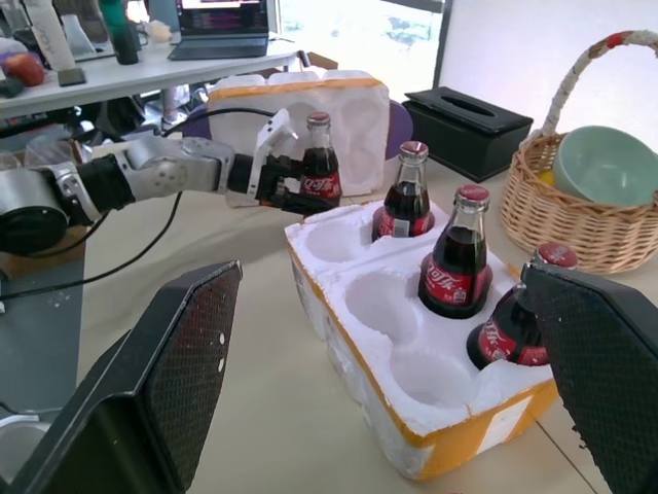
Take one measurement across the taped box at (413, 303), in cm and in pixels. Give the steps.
Real size: about 25.8 cm
Endpoints: (364, 204), (487, 448)
Size in pixels = sqrt((487 - 364)^2 + (448 - 204)^2) = 273 px
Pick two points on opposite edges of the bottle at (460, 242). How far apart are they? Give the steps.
Real size: about 11.9 cm
Endpoints: (450, 317), (468, 185)
Size in pixels = sqrt((468 - 450)^2 + (317 - 185)^2) = 133 px
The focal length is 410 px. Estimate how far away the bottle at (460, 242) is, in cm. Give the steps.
Depth = focal length * real size / size in pixels = 410 * 11.9 / 133 = 36.7 cm
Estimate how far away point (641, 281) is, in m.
0.50
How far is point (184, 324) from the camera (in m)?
0.07
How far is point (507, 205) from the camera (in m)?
0.58
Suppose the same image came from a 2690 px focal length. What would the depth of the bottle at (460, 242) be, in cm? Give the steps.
Depth = focal length * real size / size in pixels = 2690 * 11.9 / 133 = 240.7 cm
